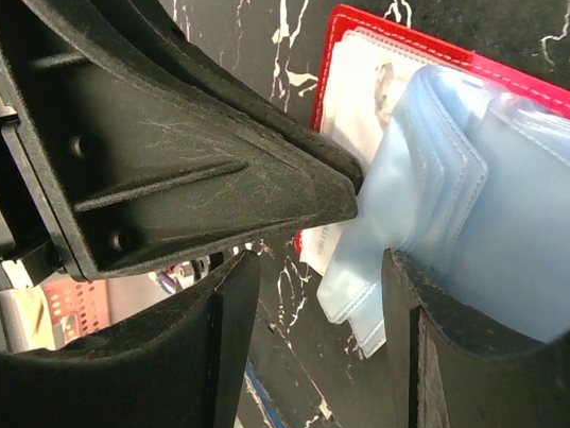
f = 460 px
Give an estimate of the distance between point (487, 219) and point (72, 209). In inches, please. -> 4.4 inches
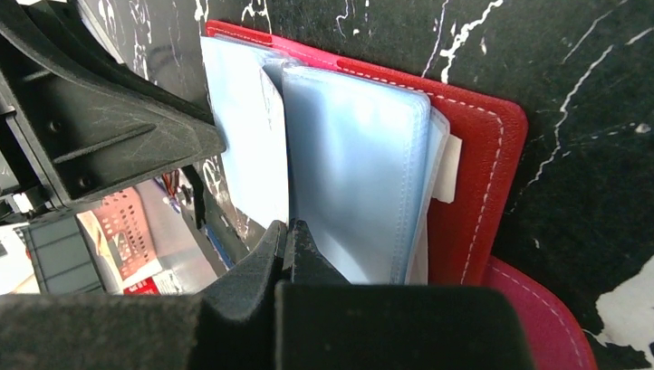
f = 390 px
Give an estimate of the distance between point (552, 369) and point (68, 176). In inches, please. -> 8.1 inches
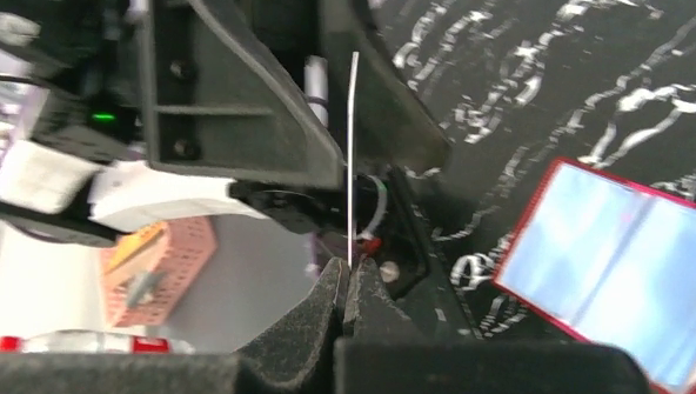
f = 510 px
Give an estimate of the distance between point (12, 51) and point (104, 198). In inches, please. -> 11.2 inches
